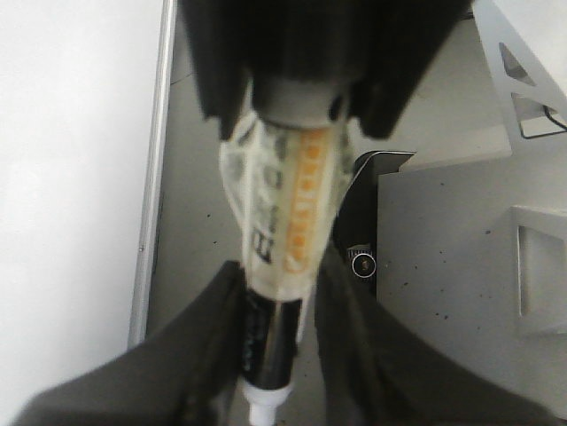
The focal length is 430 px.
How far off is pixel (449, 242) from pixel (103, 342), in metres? 0.50
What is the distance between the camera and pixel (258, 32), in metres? 0.06
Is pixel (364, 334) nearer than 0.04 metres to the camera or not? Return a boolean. False
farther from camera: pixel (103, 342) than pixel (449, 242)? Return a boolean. False
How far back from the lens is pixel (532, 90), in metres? 0.44
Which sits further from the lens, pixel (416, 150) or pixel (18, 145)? pixel (416, 150)
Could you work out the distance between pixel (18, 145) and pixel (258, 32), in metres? 0.31
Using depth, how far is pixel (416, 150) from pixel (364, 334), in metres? 1.13
